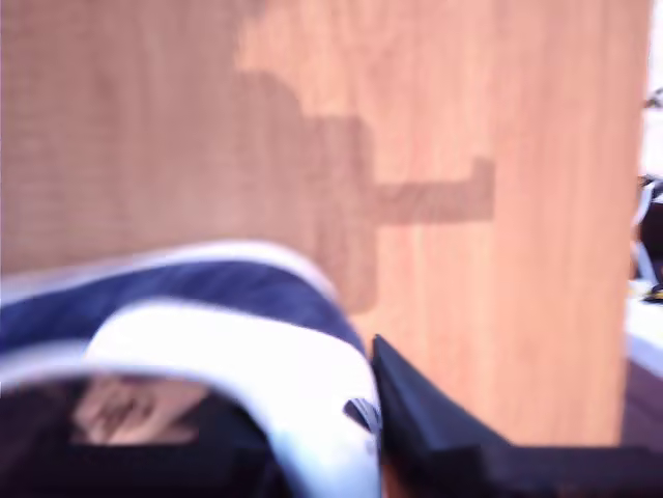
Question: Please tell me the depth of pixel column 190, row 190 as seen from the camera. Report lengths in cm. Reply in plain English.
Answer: It's roughly 16.8 centimeters from the lens.

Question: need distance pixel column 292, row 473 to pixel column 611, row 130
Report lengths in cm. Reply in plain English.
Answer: approx 16.1 centimeters

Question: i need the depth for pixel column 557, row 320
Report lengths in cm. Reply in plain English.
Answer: About 18.4 centimeters.

